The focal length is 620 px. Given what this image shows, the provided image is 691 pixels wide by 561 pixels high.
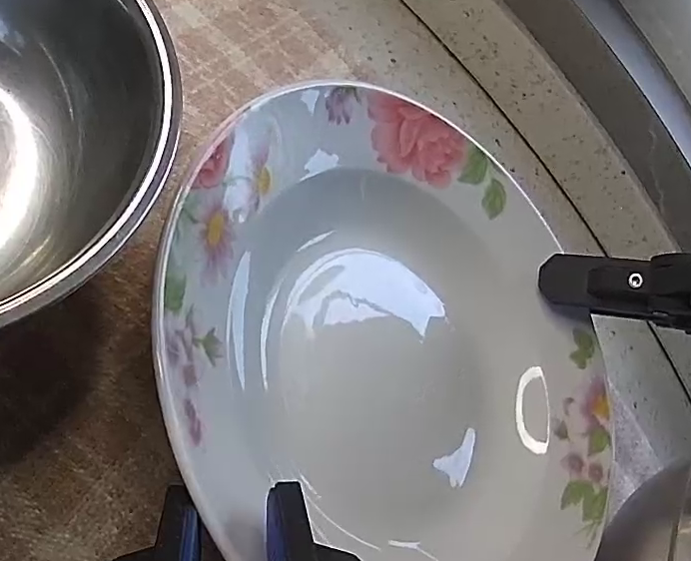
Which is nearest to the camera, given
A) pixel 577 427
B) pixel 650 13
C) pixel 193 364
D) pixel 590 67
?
pixel 193 364

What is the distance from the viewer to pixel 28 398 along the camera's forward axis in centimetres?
12.7

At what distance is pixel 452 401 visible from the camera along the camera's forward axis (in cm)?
20.8

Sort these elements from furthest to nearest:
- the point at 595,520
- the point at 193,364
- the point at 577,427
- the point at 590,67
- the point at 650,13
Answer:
the point at 650,13 > the point at 590,67 > the point at 577,427 > the point at 595,520 > the point at 193,364

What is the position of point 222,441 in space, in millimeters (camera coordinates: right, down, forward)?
(-27, 36, 133)

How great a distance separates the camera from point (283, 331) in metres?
0.172

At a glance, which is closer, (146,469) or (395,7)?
(146,469)

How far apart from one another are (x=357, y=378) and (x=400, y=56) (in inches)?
8.79

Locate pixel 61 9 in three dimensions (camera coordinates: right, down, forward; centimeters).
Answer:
(-6.1, -6.4, 11.9)

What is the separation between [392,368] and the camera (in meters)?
0.195

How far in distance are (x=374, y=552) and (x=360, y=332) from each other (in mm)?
67

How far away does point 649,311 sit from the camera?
0.644ft

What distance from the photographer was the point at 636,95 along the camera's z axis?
1.136 ft

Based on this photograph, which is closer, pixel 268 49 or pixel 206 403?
pixel 206 403

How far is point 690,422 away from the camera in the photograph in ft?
1.403

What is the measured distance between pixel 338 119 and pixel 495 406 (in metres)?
0.114

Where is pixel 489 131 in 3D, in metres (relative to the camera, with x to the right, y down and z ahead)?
(0.091, -0.092, 0.367)

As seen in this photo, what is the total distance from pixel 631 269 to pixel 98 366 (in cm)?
17.5

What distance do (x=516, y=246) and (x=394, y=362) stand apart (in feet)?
0.237

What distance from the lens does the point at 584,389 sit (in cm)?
22.1

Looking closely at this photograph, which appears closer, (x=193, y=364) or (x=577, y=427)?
(x=193, y=364)

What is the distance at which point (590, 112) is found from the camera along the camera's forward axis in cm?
36.5

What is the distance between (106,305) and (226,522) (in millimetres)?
65
